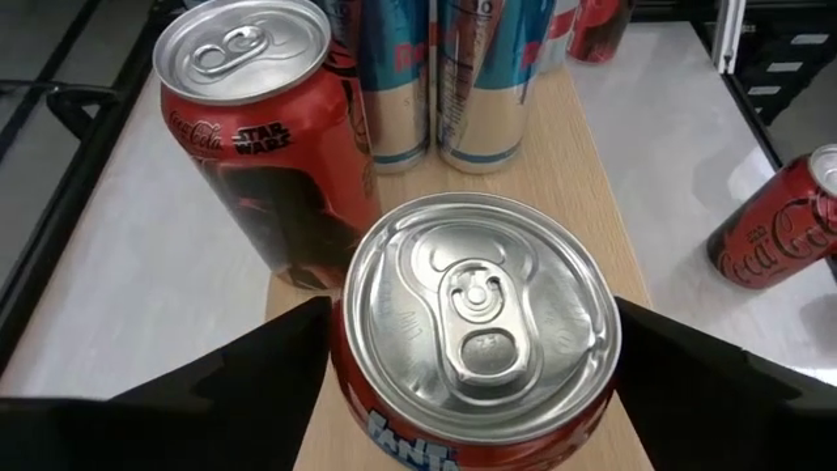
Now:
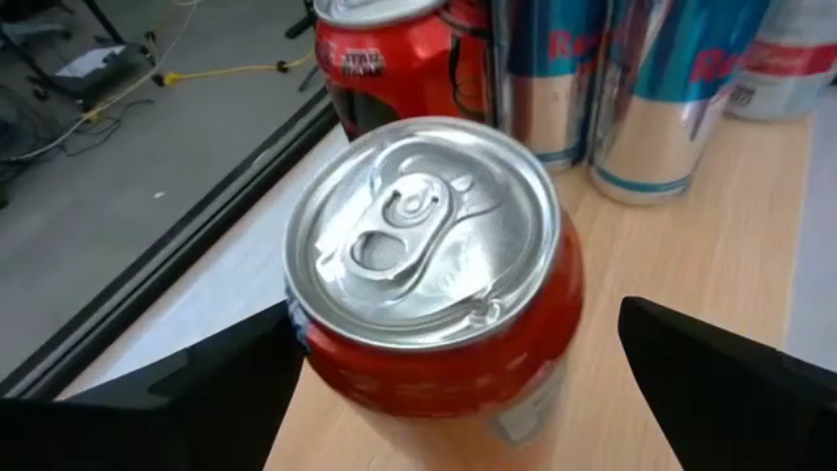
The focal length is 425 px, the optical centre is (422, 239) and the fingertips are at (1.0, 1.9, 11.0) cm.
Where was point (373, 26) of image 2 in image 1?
[266, 96]
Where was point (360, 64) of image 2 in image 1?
[261, 140]
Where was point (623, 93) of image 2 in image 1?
[462, 86]
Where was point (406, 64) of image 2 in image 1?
[313, 127]
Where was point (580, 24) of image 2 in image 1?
[415, 33]
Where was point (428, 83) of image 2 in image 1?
[333, 136]
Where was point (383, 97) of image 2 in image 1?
[293, 165]
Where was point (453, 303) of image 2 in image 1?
[579, 358]
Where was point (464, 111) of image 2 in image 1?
[363, 149]
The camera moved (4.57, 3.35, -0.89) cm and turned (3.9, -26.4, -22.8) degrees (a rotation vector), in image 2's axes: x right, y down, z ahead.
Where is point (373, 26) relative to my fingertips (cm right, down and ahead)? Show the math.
Match in image 1: (266, 96)
Lens distortion: small
Without the rotation = (266, 96) rotated by (-3.9, 26.4, 22.8) degrees = (523, 122)
Shift in x = 523 - 373 = 150 px
Pixels from centre = 523 - 422 = 101 px
Depth = (focal length · move right - pixels from centre · move ahead) / shift = (425 · 4.57 - 101 · (-0.89)) / 150 = (1942.25 - (-89.89)) / 150 = 2032.14 / 150 = 13.5 cm
Right of the camera = (x - centre x) · depth / focal length = (373 - 422) · 13.5 / 425 = -1.6 cm
Down from the camera = (y - centre y) · depth / focal length = (26 - 239) · 13.5 / 425 = -6.8 cm
Offset = (right, down, depth) - fingertips = (-1.6, -6.8, 13.5) - (1.0, 1.9, 11.0) = (-2.6, -8.7, 2.5) cm
Is that point where the fingertips would close? no
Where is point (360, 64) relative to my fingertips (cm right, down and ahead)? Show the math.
Match in image 1: (261, 140)
Lens distortion: small
Without the rotation = (261, 140) rotated by (-3.9, 26.4, 22.8) degrees = (502, 160)
Shift in x = 502 - 360 = 142 px
Pixels from centre = 502 - 422 = 80 px
Depth = (focal length · move right - pixels from centre · move ahead) / shift = (425 · 4.57 - 80 · (-0.89)) / 142 = (1942.25 - (-71.2)) / 142 = 2013.45 / 142 = 14.2 cm
Right of the camera = (x - centre x) · depth / focal length = (360 - 422) · 14.2 / 425 = -2.1 cm
Down from the camera = (y - centre y) · depth / focal length = (64 - 239) · 14.2 / 425 = -5.8 cm
Offset = (right, down, depth) - fingertips = (-2.1, -5.8, 14.2) - (1.0, 1.9, 11.0) = (-3.1, -7.7, 3.2) cm
Is that point where the fingertips would close? no
